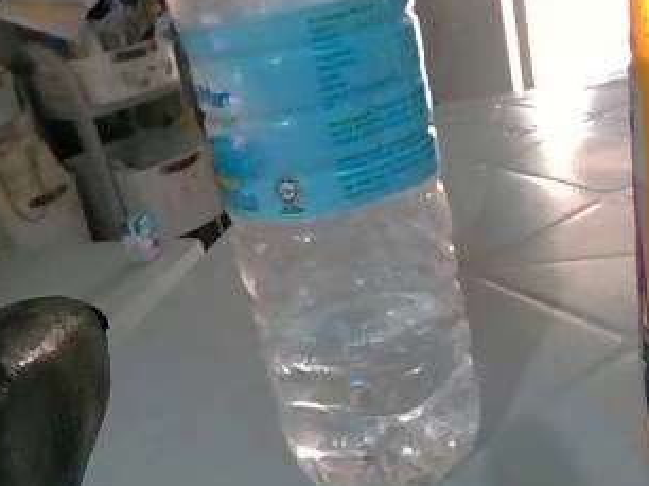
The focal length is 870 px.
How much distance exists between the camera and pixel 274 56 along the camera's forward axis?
8.22 inches

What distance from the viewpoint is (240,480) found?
28.3cm

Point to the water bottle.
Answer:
[329,147]

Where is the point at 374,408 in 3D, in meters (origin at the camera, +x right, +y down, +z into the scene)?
(0.014, 0.048, 0.246)

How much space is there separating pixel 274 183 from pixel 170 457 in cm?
13.2

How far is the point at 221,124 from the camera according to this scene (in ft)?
0.72

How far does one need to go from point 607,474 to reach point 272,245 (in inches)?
4.68

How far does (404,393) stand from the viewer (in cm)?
24.7

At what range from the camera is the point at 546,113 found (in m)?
0.66

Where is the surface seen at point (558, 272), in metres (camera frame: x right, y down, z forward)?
(0.104, 0.013, 0.383)

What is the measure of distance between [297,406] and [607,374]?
0.380ft

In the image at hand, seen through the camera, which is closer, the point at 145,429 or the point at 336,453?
the point at 336,453

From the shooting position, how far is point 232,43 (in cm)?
21.0

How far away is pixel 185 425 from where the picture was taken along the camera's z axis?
324 millimetres

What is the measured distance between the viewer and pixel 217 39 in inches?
8.34

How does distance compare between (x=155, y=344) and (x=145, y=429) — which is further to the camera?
(x=155, y=344)

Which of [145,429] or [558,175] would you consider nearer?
[145,429]

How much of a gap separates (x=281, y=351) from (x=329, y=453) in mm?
35
